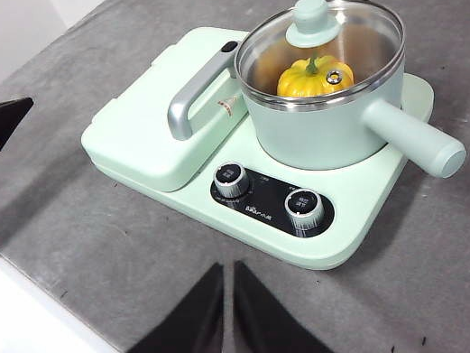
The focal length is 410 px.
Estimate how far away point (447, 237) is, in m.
0.380
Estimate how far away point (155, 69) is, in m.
0.556
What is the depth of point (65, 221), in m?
0.540
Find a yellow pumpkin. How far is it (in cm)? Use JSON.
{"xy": [304, 79], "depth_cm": 41.7}
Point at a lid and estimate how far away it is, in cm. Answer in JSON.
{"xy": [348, 39], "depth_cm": 40.8}
